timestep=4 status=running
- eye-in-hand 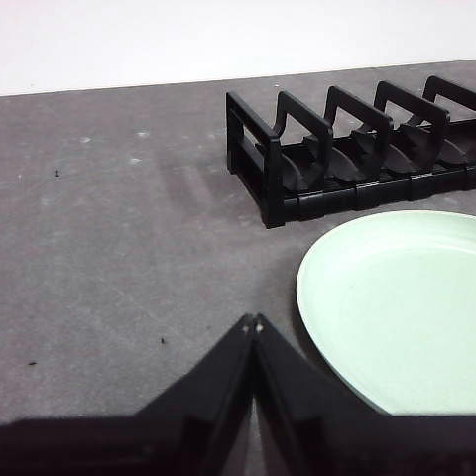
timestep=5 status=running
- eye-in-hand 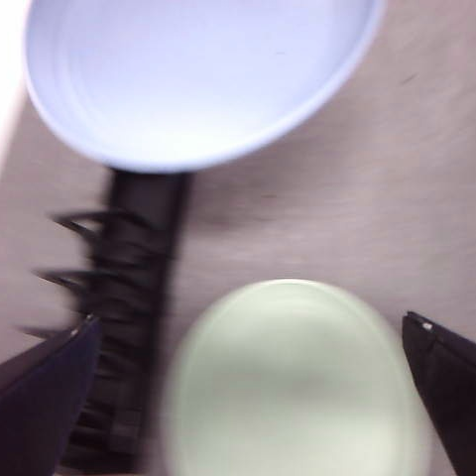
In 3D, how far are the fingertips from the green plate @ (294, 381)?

239 mm.

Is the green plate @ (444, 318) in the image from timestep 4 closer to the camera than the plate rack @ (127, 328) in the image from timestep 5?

Yep.

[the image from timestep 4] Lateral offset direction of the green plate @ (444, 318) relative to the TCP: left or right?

Right.

